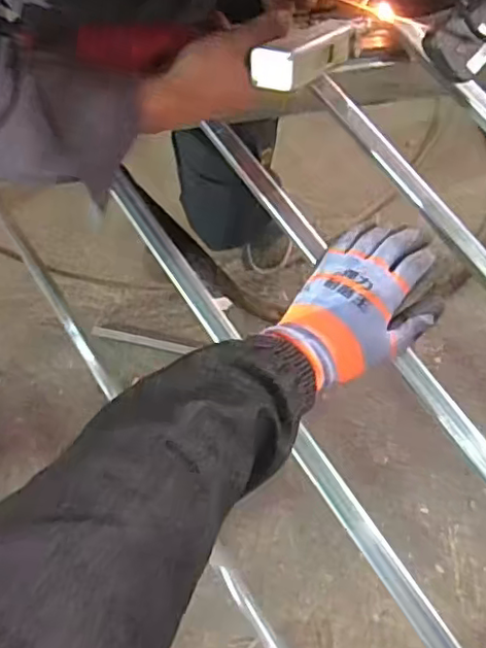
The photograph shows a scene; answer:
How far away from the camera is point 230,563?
128.3 centimetres

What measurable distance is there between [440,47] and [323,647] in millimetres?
1154

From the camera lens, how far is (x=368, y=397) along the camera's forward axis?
1.366 metres

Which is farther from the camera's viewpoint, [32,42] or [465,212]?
[465,212]

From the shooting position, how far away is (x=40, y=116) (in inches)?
18.52

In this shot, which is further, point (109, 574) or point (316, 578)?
point (316, 578)

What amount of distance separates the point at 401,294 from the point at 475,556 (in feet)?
3.104

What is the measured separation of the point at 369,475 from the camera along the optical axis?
1.361 m

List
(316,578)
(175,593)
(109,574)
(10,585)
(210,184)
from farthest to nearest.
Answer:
(316,578), (210,184), (175,593), (109,574), (10,585)

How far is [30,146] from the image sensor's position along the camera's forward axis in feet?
1.564

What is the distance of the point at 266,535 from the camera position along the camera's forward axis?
4.315ft

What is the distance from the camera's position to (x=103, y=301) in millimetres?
1444

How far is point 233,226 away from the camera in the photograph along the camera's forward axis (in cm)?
102.2

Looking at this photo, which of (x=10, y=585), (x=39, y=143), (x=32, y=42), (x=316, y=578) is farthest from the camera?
(x=316, y=578)

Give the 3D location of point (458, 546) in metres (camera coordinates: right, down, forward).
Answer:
(0.427, 0.435, 1.275)

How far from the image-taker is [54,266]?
4.709 feet

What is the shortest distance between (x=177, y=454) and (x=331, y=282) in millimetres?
213

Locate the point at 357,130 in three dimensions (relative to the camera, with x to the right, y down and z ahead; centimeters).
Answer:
(11.7, -19.7, 62.4)

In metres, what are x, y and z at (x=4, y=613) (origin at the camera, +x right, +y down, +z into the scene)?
(-0.094, 0.113, 0.273)

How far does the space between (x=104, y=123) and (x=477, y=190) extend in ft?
3.665

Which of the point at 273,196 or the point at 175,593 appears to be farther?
the point at 273,196

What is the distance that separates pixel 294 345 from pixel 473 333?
3.196 feet

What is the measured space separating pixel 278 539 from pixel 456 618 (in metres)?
0.373
